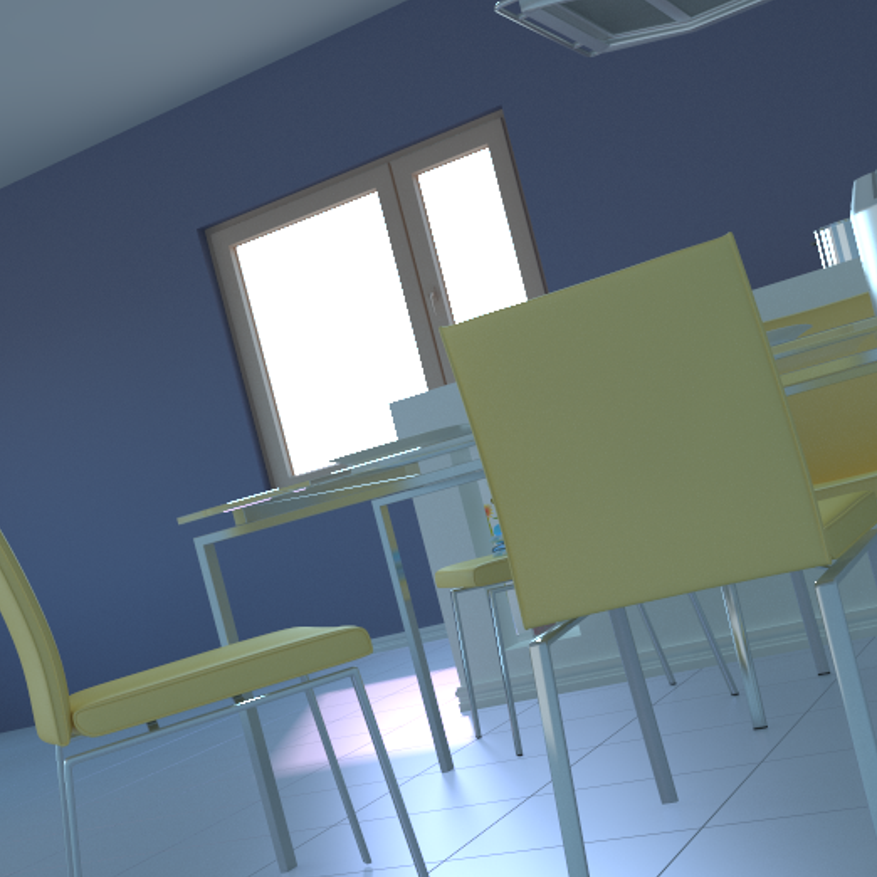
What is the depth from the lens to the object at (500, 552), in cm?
398.2
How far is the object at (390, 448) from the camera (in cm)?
227.7
